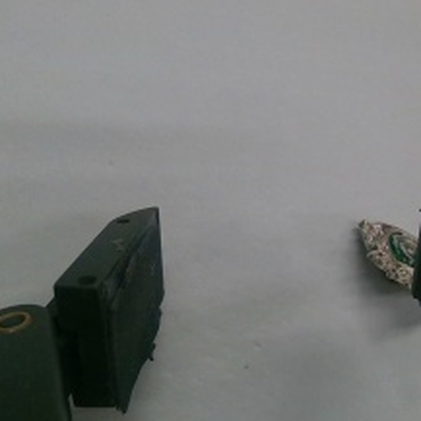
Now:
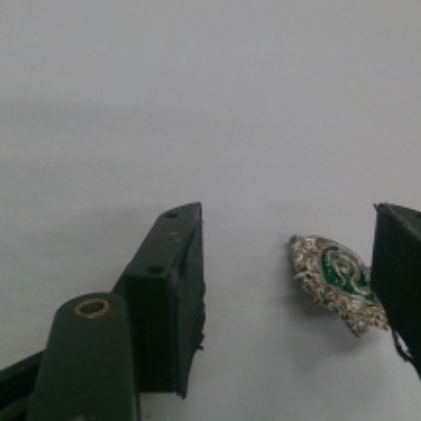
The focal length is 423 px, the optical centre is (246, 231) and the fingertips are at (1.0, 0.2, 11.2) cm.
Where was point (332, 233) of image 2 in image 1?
[395, 222]
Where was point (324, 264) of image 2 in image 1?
[393, 246]
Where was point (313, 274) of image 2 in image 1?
[383, 252]
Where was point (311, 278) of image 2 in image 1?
[382, 255]
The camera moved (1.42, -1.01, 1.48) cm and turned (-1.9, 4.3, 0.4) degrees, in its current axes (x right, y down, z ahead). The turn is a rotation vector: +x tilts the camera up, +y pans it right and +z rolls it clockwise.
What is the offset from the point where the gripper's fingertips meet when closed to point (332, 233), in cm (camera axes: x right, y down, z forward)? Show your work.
Same point in image 1: (395, 222)
Lens distortion: small
With the camera's turn undone = (395, 222) rotated by (1.9, -4.3, -0.4) degrees = (360, 207)
Shift in x = 360 − 332 = 28 px
Pixels from centre = 360 − 246 = 114 px
Depth = (focal length × move right − pixels from centre × move ahead) / shift = (423 × 1.42 − 114 × 1.48) / 28 = (600.66 − 168.72) / 28 = 431.94 / 28 = 15.4 cm
Right of the camera = (x − centre x) × depth / focal length = (332 − 246) × 15.4 / 423 = 3.1 cm
Down from the camera = (y − centre y) × depth / focal length = (233 − 231) × 15.4 / 423 = 0.1 cm
Offset = (right, down, depth) − fingertips = (3.1, 0.1, 15.4) − (1.0, 0.2, 11.2) = (2.1, -0.1, 4.2) cm
Between the fingers? no
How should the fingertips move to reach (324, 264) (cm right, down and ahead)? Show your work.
Same point in image 1: (393, 246)
Lens distortion: small
With the camera's turn undone = (393, 246) rotated by (1.9, -4.3, -0.4) degrees = (358, 231)
Shift in x = 358 − 324 = 34 px
Pixels from centre = 358 − 246 = 112 px
Depth = (focal length × move right − pixels from centre × move ahead) / shift = (423 × 1.42 − 112 × 1.48) / 34 = (600.66 − 165.76) / 34 = 434.9 / 34 = 12.8 cm
Right of the camera = (x − centre x) × depth / focal length = (324 − 246) × 12.8 / 423 = 2.4 cm
Down from the camera = (y − centre y) × depth / focal length = (264 − 231) × 12.8 / 423 = 1.0 cm
Offset = (right, down, depth) − fingertips = (2.4, 1.0, 12.8) − (1.0, 0.2, 11.2) = (1.4, 0.8, 1.6) cm
Between the fingers? maybe
